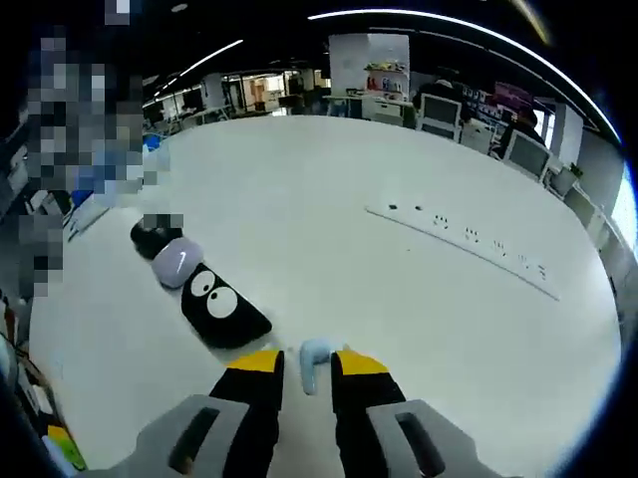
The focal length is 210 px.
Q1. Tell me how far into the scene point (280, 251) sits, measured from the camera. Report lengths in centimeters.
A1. Roughly 18.9 centimeters.

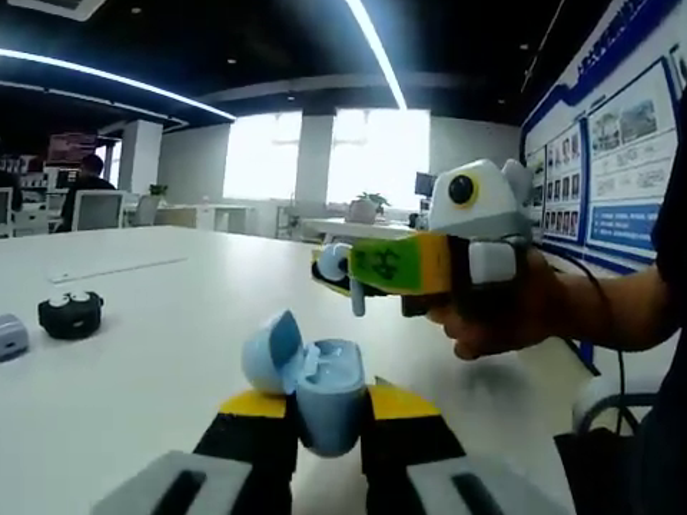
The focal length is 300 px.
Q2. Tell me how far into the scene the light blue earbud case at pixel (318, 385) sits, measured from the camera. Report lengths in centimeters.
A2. Roughly 9.3 centimeters.

